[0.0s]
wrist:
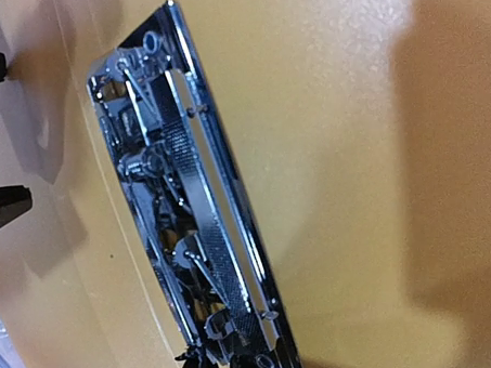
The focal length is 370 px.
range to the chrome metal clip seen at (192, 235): 9.2 cm
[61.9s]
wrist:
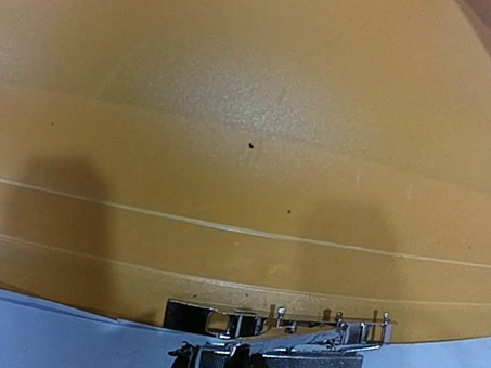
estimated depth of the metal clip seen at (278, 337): 12.4 cm
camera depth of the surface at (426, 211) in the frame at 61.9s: 15.4 cm
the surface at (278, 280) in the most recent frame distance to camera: 13.5 cm
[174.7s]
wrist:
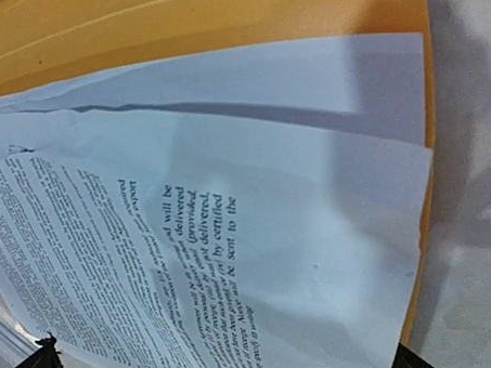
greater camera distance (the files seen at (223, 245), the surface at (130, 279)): the surface at (130, 279)
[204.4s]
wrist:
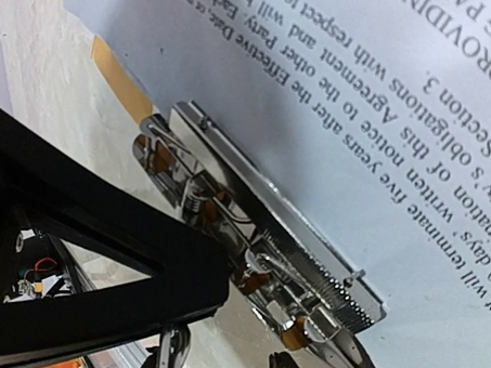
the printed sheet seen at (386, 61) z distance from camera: 5.6 cm
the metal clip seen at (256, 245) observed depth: 8.9 cm
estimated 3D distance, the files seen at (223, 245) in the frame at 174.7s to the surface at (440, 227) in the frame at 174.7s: 7.8 cm
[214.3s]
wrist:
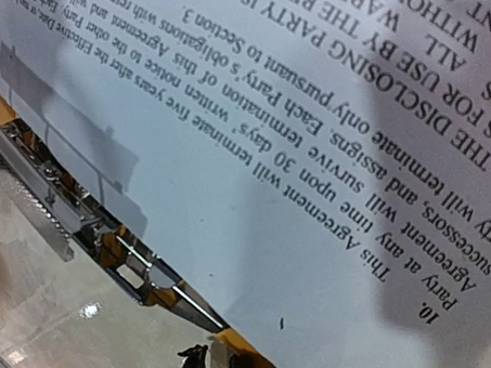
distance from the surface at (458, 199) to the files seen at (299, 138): 2.9 cm
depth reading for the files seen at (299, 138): 6.4 cm
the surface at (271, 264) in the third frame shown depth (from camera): 13.2 cm
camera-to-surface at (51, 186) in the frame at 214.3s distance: 9.3 cm
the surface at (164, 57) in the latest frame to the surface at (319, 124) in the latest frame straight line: 3.5 cm
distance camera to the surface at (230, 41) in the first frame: 7.7 cm
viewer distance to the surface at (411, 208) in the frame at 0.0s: 6.9 cm
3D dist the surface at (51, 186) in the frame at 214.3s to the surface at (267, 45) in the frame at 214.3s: 7.1 cm
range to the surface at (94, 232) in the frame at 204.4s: 8.2 cm
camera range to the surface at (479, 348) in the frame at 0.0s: 6.8 cm
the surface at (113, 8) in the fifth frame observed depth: 7.4 cm
